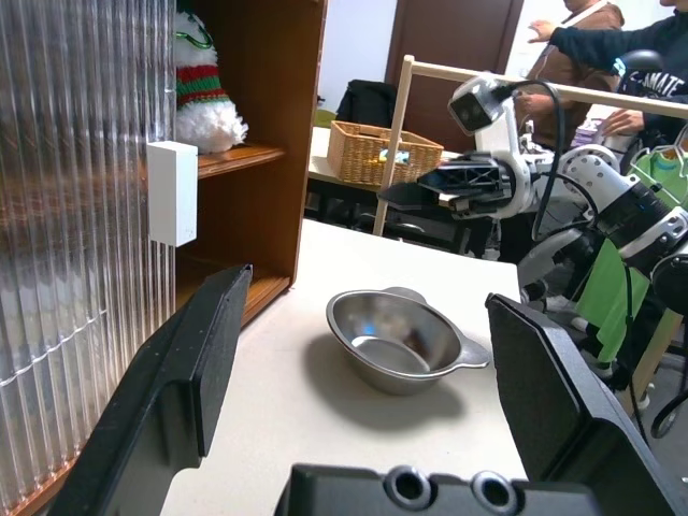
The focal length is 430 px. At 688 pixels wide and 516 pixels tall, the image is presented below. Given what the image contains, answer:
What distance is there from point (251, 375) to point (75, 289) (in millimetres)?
194

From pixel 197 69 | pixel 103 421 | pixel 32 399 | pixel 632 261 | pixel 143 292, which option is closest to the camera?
pixel 103 421

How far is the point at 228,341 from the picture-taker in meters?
0.090

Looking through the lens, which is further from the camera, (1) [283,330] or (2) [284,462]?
(1) [283,330]

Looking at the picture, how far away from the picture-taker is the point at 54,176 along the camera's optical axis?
0.592ft

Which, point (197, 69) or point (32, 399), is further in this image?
point (197, 69)

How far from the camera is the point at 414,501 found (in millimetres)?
58

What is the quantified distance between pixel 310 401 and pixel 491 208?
0.793 feet

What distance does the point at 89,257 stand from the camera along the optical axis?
0.690 feet

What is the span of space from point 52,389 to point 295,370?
0.208m

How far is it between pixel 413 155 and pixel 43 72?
1.049 m

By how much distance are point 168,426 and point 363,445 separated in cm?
27.9

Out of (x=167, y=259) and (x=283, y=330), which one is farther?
(x=283, y=330)

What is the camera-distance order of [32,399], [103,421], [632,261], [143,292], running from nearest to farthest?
[103,421] → [32,399] → [143,292] → [632,261]

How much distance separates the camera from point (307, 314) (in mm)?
474

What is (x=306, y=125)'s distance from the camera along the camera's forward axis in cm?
42.8

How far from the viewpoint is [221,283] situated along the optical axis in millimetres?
92

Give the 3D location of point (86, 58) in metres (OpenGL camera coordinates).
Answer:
(-0.111, 0.087, -0.180)

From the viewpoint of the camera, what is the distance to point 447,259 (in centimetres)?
71.1

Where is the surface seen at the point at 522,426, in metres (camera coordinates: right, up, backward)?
(0.038, -0.036, -0.090)

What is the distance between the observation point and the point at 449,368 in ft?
1.166

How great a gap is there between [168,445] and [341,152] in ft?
3.832

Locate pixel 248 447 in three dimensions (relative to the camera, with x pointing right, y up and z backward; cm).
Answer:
(-6.8, -13.4, -30.1)
